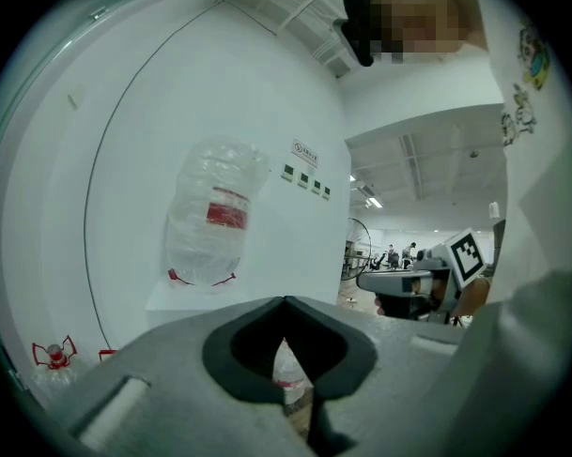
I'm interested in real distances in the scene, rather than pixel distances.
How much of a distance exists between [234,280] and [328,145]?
123.5 centimetres

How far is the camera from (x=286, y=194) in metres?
0.831

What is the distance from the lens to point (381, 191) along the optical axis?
14.683 feet

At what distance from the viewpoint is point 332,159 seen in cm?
114.1

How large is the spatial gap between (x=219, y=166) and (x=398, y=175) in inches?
189.06

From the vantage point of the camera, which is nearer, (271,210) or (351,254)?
(271,210)

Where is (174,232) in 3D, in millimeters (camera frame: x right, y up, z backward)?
(-295, -10, -318)

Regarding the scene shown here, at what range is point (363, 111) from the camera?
3.827 ft

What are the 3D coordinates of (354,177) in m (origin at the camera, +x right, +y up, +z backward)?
(1.975, 1.464, -3.739)

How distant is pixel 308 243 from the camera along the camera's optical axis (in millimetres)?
965

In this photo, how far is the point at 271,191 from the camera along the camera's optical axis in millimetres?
767

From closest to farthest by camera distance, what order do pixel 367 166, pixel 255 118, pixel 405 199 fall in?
1. pixel 255 118
2. pixel 367 166
3. pixel 405 199

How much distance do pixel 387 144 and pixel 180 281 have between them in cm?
387.0

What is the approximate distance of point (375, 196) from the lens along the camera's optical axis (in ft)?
14.146

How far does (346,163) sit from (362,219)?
4970 millimetres

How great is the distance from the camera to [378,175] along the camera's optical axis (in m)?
3.614

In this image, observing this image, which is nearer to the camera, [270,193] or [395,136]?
[270,193]

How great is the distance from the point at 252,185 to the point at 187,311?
0.399 m

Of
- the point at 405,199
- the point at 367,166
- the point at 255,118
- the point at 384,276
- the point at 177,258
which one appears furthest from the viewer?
the point at 405,199

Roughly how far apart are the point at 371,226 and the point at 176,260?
6.460 metres

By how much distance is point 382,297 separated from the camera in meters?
0.175

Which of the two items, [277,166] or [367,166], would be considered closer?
[277,166]

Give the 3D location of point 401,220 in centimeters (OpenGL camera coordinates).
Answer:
(456.4, 33.6, -471.8)
